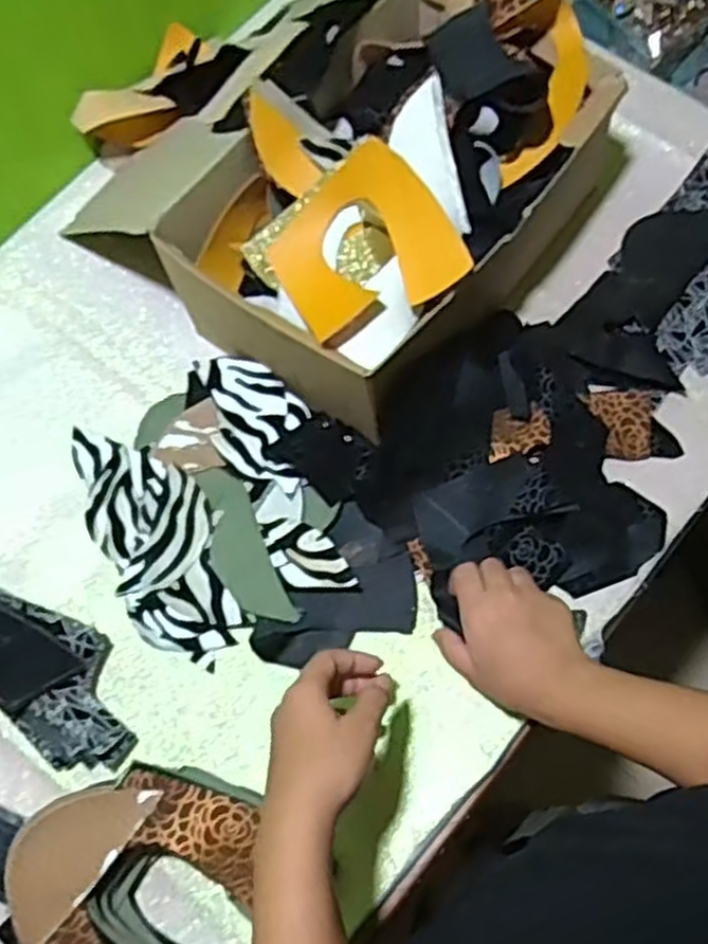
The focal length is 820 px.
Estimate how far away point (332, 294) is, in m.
0.558
